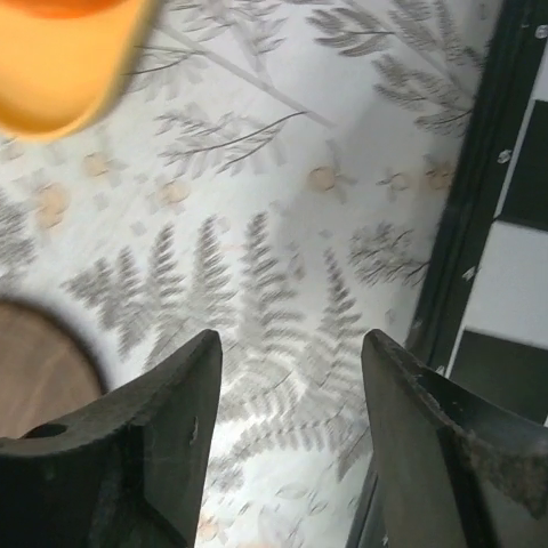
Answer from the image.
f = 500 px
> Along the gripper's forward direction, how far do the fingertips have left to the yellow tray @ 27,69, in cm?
Estimated 9.6cm.
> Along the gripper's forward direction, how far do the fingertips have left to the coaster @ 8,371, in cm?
Estimated 2.4cm.
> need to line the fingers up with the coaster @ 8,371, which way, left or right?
Easy: left.
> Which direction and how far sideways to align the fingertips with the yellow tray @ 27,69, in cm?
Looks like 9.9cm left.
